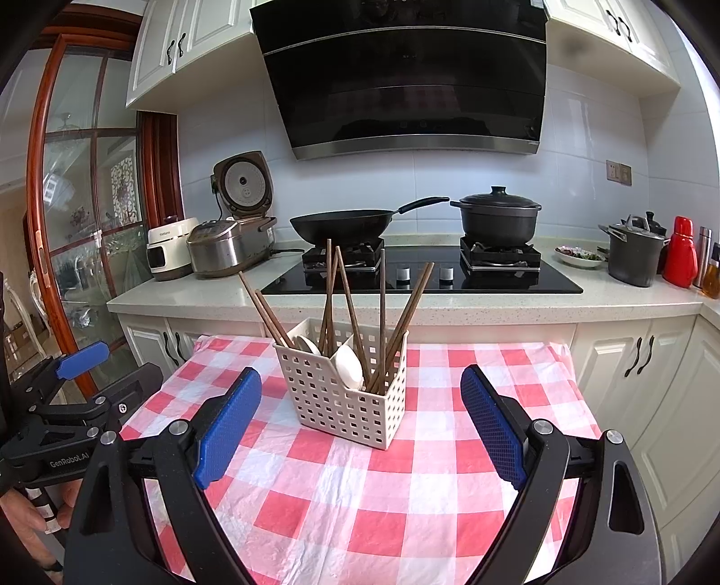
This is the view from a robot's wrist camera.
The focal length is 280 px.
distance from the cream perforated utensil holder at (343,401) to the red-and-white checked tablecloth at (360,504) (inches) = 5.1
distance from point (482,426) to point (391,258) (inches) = 31.0
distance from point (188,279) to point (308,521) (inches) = 37.7
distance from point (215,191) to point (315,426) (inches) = 47.3
